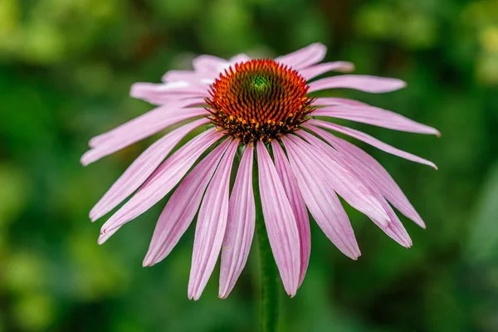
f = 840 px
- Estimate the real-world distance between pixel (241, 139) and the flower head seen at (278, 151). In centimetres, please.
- I'd say 1.3 centimetres.
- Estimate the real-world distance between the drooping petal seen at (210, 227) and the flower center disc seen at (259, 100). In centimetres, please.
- I'd say 5.2 centimetres.
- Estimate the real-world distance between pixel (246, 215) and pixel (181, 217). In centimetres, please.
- I'd say 1.8 centimetres.
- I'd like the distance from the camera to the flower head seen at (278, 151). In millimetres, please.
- Roughly 234 millimetres.
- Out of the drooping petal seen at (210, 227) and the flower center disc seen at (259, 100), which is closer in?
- The nearer one is the drooping petal.
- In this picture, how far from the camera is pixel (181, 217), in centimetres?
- Somewhere near 22.0 centimetres.
